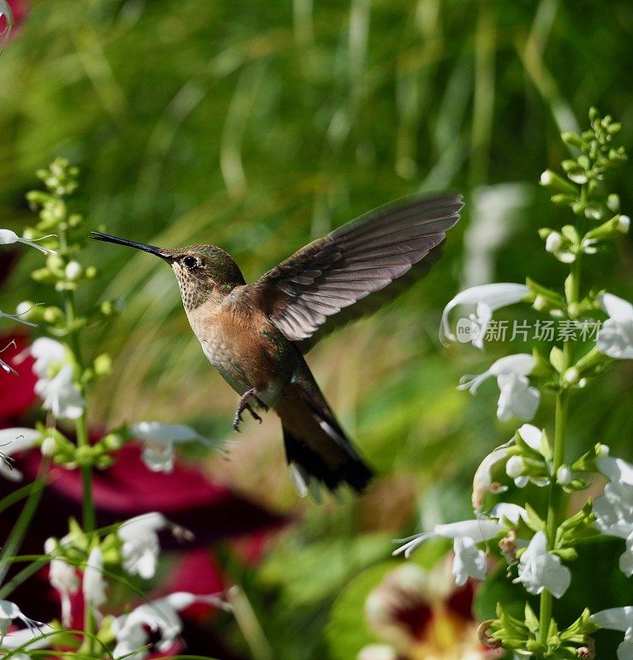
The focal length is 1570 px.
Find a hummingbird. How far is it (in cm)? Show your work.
Position in the image: (304, 316)
Edges: (235, 428), (410, 197)
Size in the image = √((410 - 235)² + (428 - 197)²) = 290 px
Physical size ≈ 6.0 cm
Distance = focal length · physical size / size in the image = 1570 · 6.0 / 290 = 32.5 cm
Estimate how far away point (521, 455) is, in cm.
27.8
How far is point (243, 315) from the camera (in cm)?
33.0
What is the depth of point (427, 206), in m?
0.30
